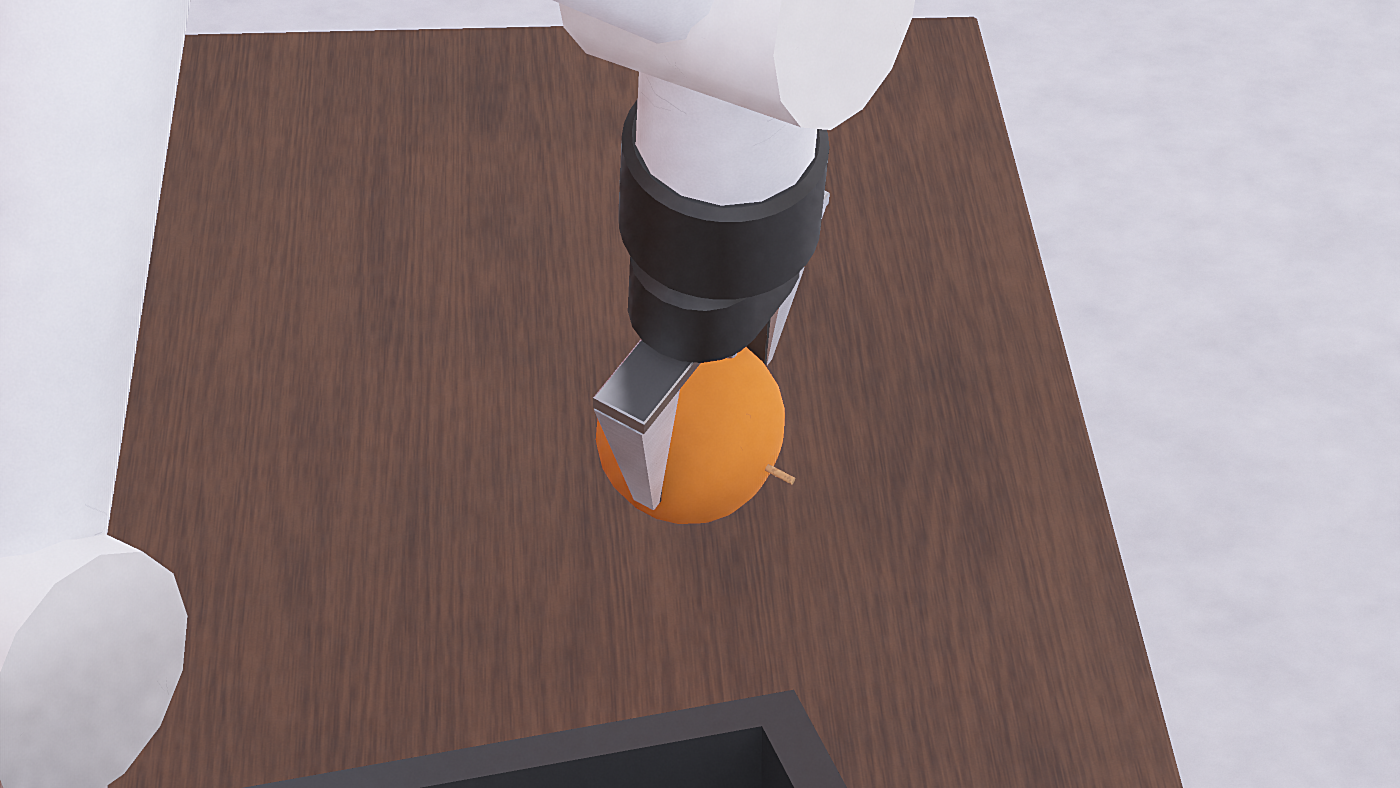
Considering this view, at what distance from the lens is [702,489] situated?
1.21 metres

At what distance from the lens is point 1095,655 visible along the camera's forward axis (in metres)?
1.29

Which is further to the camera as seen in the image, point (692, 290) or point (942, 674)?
point (942, 674)

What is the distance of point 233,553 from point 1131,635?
0.32 metres

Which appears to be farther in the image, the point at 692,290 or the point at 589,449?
the point at 589,449

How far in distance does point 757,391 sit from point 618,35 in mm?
197

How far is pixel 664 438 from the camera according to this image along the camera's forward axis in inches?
46.01

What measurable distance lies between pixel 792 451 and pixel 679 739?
0.52m

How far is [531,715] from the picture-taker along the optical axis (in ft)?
4.12

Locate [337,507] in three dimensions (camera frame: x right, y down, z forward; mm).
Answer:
(-134, 42, 1366)

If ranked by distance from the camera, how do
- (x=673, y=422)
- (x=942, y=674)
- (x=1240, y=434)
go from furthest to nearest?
(x=1240, y=434) → (x=942, y=674) → (x=673, y=422)

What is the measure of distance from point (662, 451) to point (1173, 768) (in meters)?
0.21

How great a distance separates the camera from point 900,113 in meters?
1.64

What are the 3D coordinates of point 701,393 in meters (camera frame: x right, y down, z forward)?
(0.000, 0.000, 1.200)

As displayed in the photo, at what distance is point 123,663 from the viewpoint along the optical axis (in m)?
0.95

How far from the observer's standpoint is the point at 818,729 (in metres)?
1.25

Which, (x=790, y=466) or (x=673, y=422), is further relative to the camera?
(x=790, y=466)

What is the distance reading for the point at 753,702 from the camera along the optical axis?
0.89 m

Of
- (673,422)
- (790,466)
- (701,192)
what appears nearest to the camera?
(701,192)

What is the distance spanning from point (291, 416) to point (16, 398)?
50.1 cm

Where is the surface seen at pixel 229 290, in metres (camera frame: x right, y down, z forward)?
(-0.191, -0.042, 1.502)

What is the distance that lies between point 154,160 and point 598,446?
0.33m

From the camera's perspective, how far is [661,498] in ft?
3.96
